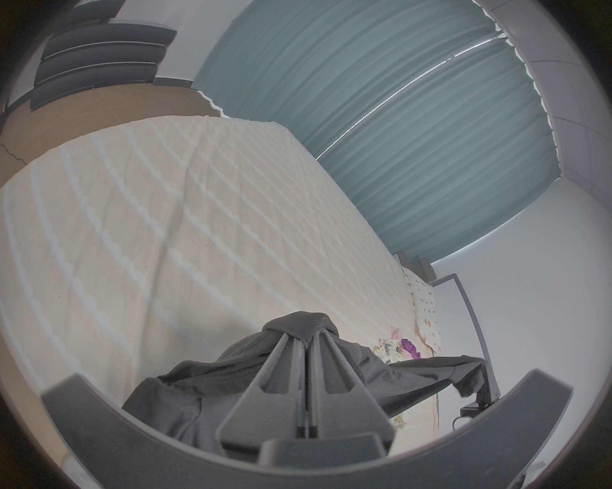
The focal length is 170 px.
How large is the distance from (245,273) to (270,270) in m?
0.060

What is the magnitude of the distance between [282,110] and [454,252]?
230.9cm

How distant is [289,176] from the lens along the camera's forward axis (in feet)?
2.122

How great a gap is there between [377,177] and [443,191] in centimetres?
66.5

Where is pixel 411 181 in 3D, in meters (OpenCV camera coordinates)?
(0.959, -0.560, 1.274)

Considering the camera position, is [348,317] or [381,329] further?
[381,329]

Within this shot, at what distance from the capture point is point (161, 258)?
0.201 m

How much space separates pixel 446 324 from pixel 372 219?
1.201 meters

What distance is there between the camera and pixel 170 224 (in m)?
0.233

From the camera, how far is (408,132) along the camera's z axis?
104.9 cm

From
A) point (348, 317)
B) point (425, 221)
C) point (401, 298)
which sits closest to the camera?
point (348, 317)

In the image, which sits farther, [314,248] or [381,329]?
[381,329]

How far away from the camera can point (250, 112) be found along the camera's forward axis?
1.270 metres

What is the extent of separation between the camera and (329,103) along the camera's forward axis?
1094 mm

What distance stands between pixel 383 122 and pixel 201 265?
1.531 meters

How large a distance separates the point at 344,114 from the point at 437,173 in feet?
3.132

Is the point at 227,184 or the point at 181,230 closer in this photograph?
the point at 181,230

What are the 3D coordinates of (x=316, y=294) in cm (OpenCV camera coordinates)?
(2.8, 13.1, 41.7)

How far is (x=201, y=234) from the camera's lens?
27.2 centimetres

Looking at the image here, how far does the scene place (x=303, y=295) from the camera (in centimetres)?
38.5

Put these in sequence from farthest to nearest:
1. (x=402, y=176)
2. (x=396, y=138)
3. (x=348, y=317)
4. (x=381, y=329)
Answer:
(x=402, y=176) > (x=396, y=138) > (x=381, y=329) > (x=348, y=317)

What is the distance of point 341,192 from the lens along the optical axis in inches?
44.01

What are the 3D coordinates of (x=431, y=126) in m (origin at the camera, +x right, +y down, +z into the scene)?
(1.029, -0.956, 0.953)
